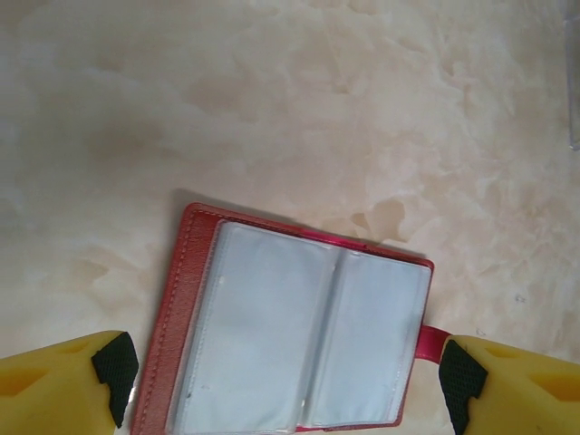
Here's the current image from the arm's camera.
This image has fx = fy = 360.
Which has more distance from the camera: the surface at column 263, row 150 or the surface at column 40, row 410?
The surface at column 263, row 150.
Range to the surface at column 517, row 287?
About 27.6 cm.
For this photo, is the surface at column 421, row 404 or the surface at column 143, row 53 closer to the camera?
The surface at column 143, row 53.
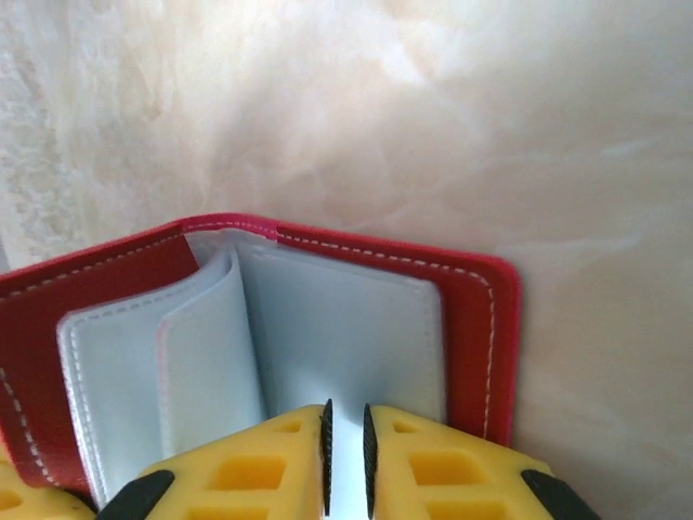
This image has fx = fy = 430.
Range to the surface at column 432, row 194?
About 7.7 cm.
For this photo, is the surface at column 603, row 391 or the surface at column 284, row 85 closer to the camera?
The surface at column 603, row 391.
